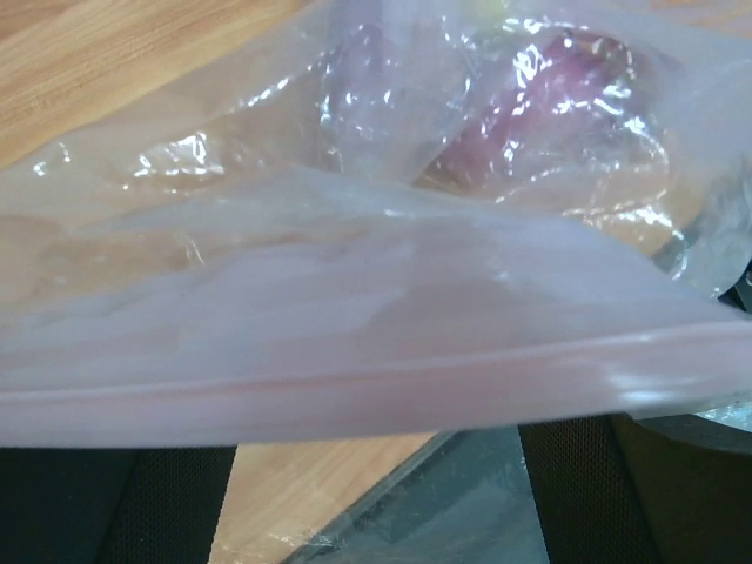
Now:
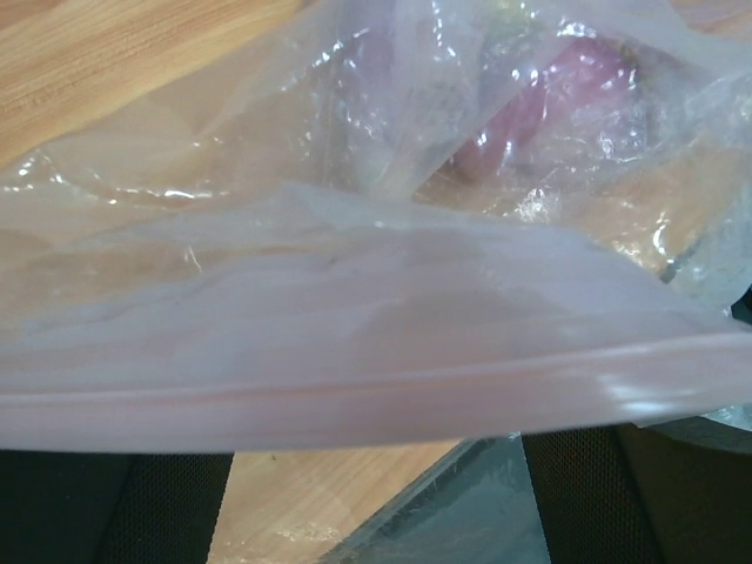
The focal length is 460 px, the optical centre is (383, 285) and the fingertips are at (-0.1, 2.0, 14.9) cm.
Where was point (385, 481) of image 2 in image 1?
[370, 468]
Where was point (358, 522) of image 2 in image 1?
[344, 506]
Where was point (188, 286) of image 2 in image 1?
[196, 275]
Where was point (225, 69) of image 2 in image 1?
[223, 70]
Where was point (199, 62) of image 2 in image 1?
[198, 64]
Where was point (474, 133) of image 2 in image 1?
[461, 131]
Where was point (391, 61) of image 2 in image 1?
[381, 62]
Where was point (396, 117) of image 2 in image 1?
[385, 116]
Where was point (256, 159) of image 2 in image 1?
[254, 155]
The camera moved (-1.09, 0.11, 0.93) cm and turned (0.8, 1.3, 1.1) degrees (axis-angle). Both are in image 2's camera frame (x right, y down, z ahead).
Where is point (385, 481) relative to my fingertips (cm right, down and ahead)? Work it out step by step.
In image 1: (370, 468)
Lens distortion: small
With the camera's turn undone = (370, 468) rotated by (-0.8, -1.3, -1.1) degrees = (363, 476)
Disparity in x = 363 - 385 = -22 px
Pixels from centre = 363 - 383 = -20 px
Depth = (focal length * move right - pixels from centre * move ahead) / disparity = (460 * (-1.09) - (-20) * 0.93) / (-22) = (-501.4 - (-18.6)) / (-22) = -482.8 / (-22) = 21.9 cm
Right of the camera = (x - centre x) * depth / focal length = (385 - 383) * 21.9 / 460 = 0.1 cm
Down from the camera = (y - centre y) * depth / focal length = (481 - 285) * 21.9 / 460 = 9.3 cm
From the fingertips = (right, down, depth) - fingertips = (0.1, 9.3, 21.9) - (-0.1, 2.0, 14.9) = (0.2, 7.3, 7.0) cm
Would the fingertips close on that exact spot? no
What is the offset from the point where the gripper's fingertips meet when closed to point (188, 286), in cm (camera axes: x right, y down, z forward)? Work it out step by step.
In image 1: (196, 275)
Lens distortion: small
With the camera's turn undone = (196, 275) rotated by (-0.8, -1.3, -1.1) degrees = (184, 285)
Disparity in x = 184 - 188 = -4 px, too small to triangulate
Estimated depth: about 19.4 cm
Right of the camera = (x - centre x) * depth / focal length = (188 - 383) * 19.4 / 460 = -8.2 cm
Down from the camera = (y - centre y) * depth / focal length = (286 - 285) * 19.4 / 460 = 0.0 cm
From the fingertips = (right, down, depth) - fingertips = (-8.2, 0.0, 19.4) - (-0.1, 2.0, 14.9) = (-8.1, -2.0, 4.5) cm
Would the fingertips close on that exact spot? no
